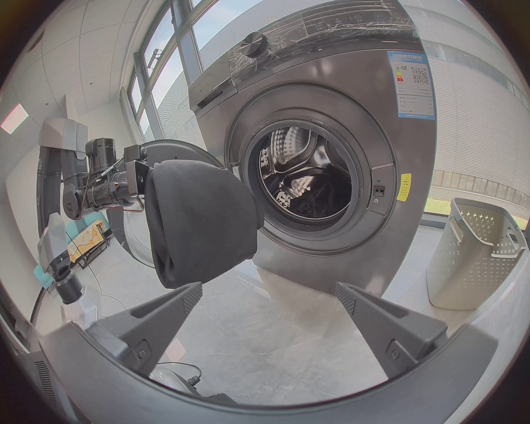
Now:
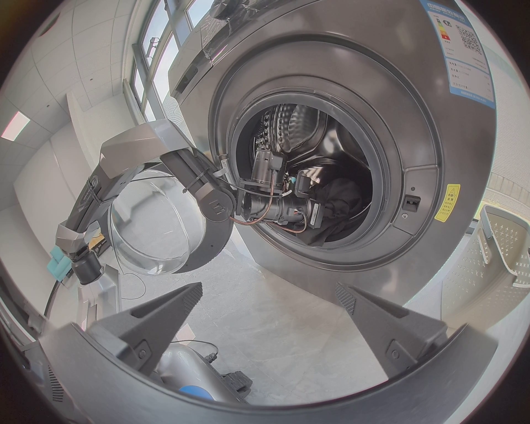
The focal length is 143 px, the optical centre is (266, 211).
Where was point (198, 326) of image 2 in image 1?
[200, 328]
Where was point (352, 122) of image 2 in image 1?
[336, 140]
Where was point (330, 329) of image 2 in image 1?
[329, 317]
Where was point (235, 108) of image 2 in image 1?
[252, 126]
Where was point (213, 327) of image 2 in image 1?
[215, 326]
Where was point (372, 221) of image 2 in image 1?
[353, 207]
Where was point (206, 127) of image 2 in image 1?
[222, 139]
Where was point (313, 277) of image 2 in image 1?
[310, 268]
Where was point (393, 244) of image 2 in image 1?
[371, 224]
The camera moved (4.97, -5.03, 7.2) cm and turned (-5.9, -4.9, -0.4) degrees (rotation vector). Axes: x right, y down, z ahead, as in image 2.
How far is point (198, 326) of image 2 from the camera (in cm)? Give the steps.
Match in image 1: (200, 328)
Lens distortion: too large to triangulate
Depth by eye ≈ 48.7 cm
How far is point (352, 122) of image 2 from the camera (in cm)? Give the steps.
Match in image 1: (336, 140)
Lens distortion: too large to triangulate
Depth by eye ≈ 13.2 cm
